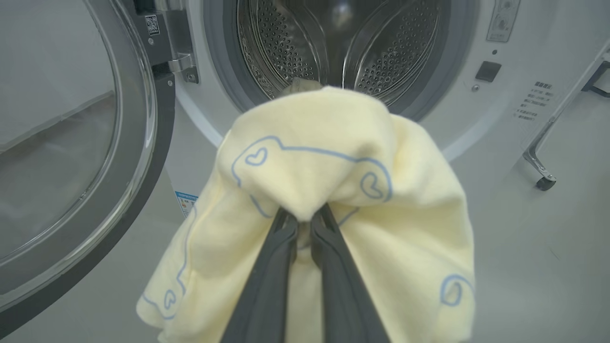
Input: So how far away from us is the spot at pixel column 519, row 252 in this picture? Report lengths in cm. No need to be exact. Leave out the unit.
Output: 63
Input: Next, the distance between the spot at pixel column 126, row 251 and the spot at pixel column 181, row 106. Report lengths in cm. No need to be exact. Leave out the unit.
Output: 40
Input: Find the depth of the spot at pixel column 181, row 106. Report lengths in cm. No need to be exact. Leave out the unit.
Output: 37
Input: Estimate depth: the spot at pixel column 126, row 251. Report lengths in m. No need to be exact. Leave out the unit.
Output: 0.53
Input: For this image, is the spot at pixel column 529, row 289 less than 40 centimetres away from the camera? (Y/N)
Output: N
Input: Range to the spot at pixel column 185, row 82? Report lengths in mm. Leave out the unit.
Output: 354
